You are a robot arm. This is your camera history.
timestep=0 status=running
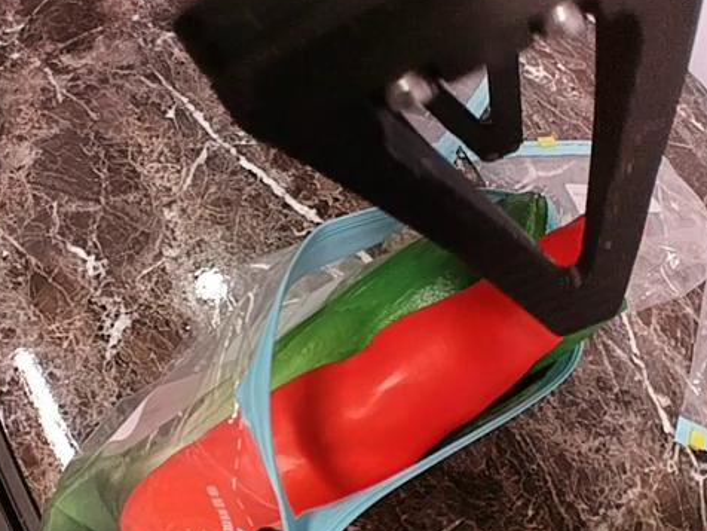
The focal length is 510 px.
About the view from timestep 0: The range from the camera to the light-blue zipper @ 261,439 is 3.8 in.
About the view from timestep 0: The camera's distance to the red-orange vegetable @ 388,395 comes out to 4.4 in.
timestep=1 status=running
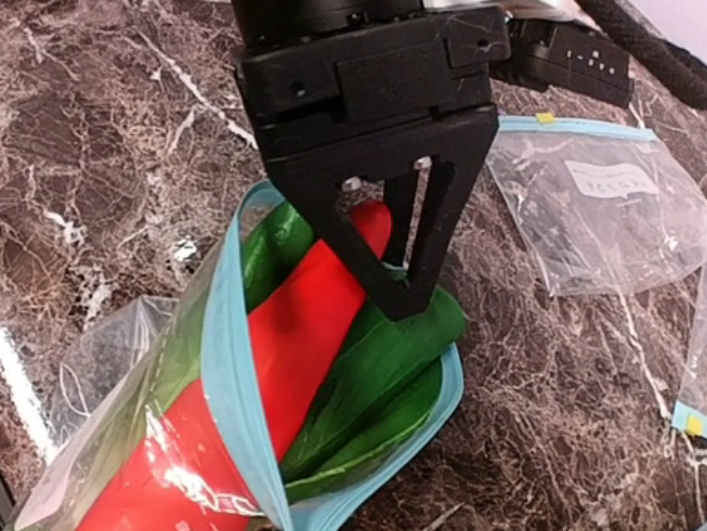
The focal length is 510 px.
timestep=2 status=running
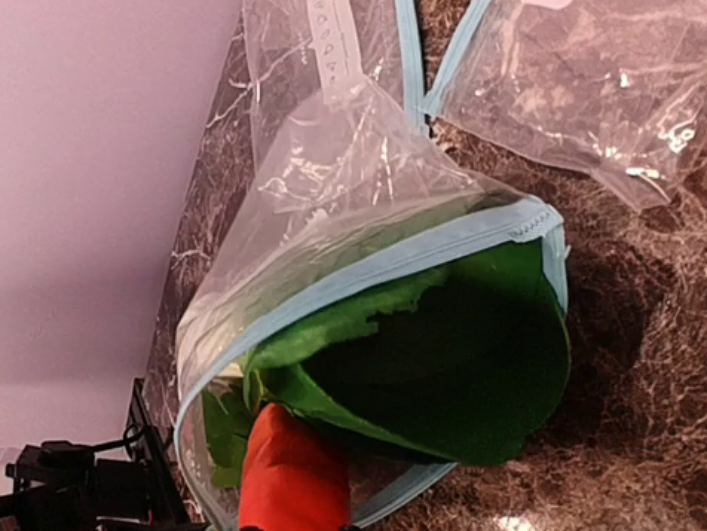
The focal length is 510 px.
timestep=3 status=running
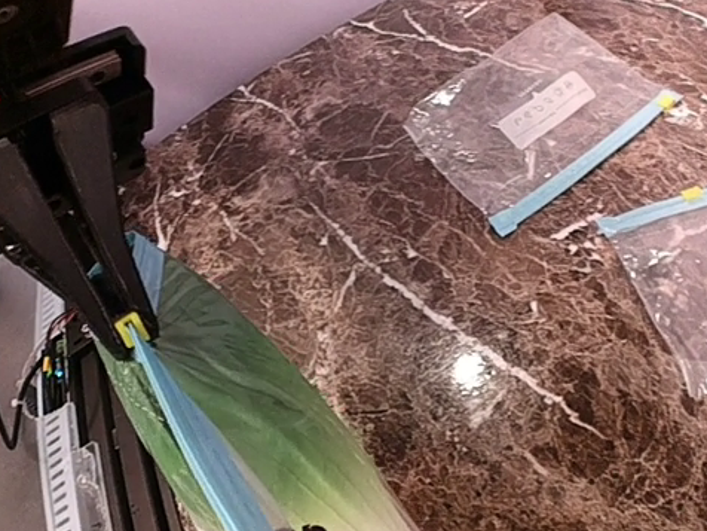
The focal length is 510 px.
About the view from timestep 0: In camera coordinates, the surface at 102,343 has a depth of 9.4 in.
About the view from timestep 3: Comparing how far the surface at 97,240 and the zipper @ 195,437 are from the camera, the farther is the surface at 97,240.
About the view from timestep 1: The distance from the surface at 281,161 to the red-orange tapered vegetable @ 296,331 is 1.9 in.
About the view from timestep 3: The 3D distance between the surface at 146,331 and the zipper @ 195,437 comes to 2.0 in.
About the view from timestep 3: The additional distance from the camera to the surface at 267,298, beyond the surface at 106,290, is 8.6 in.
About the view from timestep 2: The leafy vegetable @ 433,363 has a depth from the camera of 5.6 in.
